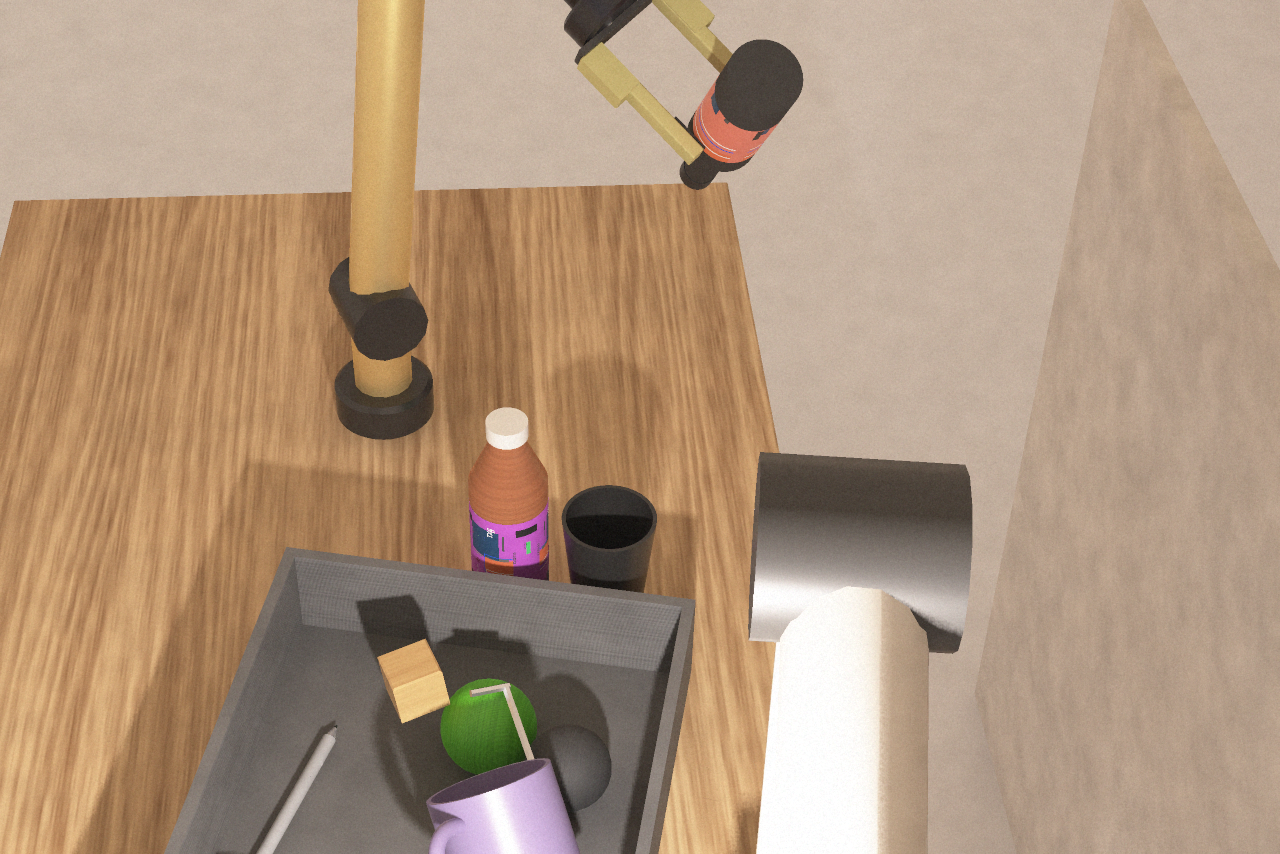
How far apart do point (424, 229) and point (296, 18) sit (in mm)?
1899

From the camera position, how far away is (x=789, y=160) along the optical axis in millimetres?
3392

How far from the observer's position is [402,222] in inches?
62.25

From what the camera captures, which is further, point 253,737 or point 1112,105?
point 1112,105

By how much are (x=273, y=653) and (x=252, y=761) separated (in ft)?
0.254

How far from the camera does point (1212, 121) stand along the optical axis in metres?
3.511

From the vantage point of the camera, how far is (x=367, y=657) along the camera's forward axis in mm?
1516

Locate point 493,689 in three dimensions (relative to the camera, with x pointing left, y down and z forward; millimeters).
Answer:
(100, 178, 1402)

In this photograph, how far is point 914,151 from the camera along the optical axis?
3.421 meters

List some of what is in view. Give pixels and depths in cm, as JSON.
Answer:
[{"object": "cup", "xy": [609, 529], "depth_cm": 153.7}, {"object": "bottle", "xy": [742, 109], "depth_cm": 157.1}]

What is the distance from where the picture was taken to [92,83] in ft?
11.521

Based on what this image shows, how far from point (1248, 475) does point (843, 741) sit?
2.710 ft

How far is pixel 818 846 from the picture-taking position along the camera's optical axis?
868mm

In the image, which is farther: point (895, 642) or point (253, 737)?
point (253, 737)

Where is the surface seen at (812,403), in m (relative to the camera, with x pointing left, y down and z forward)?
(-0.246, -0.033, 2.939)

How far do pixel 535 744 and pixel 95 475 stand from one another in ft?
1.586

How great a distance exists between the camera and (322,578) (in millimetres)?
1502

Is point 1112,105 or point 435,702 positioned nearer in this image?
point 435,702
